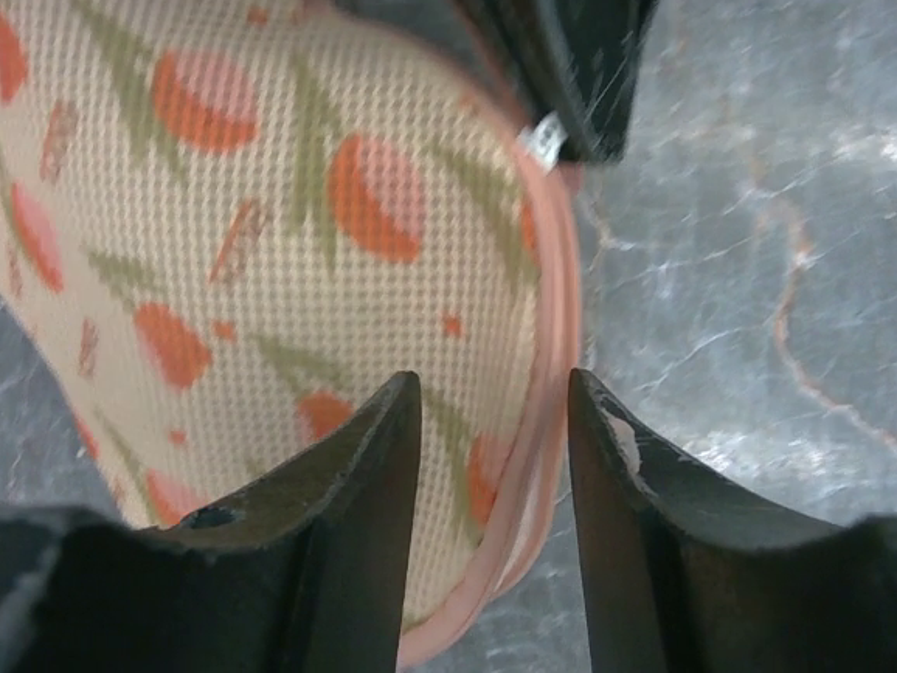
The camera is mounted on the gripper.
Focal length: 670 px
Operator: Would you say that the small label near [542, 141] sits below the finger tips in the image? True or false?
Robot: false
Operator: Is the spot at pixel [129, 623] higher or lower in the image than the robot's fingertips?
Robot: lower
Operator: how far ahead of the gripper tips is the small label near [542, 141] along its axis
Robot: 0.039 m
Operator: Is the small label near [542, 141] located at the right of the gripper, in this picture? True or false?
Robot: true
